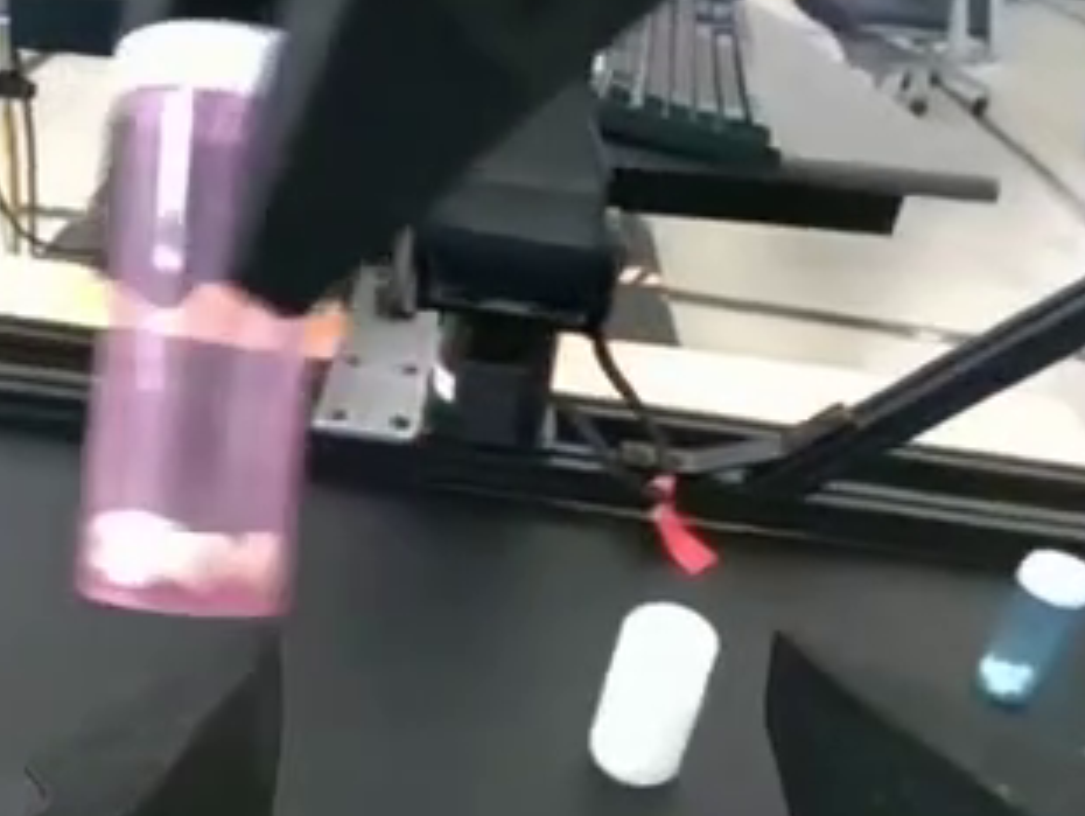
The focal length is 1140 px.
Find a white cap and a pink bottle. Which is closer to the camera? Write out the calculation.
White cap: at (670, 639), depth ≈ 37.7 cm
Pink bottle: at (194, 450), depth ≈ 12.3 cm
Comparison: 12.3 < 37.7
Closer to the camera: pink bottle
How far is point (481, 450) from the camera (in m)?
0.54
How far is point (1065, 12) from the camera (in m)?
5.30
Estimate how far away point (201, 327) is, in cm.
12.3
